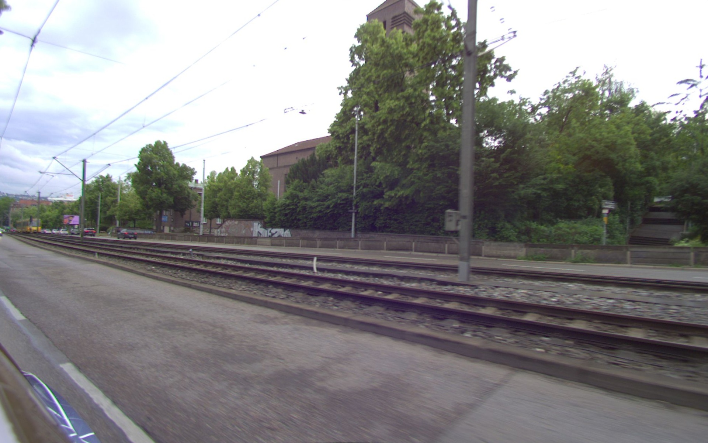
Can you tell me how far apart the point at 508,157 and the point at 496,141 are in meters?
5.41

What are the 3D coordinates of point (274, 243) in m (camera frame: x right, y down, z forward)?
(-6.50, 1.97, 32.26)

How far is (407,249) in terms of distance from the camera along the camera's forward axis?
23.0 metres

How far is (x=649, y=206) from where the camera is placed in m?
41.9

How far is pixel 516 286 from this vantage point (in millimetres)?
8415

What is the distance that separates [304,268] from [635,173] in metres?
27.2

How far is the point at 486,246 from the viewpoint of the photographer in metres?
19.9

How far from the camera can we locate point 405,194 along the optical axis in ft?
77.3

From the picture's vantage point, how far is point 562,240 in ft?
68.1

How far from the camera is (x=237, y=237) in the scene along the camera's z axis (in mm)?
40484

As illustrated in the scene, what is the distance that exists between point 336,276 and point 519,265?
34.4 feet

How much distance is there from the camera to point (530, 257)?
1834cm

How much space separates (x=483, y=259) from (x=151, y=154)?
62.4 m

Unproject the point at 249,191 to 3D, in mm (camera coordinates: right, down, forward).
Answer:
(-14010, -3963, 52036)

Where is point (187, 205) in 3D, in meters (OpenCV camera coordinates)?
(-28.29, -2.50, 64.47)

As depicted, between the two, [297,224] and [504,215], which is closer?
[504,215]

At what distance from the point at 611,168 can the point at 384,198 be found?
59.1 ft

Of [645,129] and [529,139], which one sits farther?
[645,129]

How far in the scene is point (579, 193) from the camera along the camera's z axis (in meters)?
24.6

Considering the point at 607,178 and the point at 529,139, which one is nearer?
the point at 529,139

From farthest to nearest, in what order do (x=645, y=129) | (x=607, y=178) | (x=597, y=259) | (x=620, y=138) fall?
(x=607, y=178) → (x=645, y=129) → (x=620, y=138) → (x=597, y=259)

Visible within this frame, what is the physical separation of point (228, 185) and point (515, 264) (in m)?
47.3

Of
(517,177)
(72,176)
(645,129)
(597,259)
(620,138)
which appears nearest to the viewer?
(597,259)
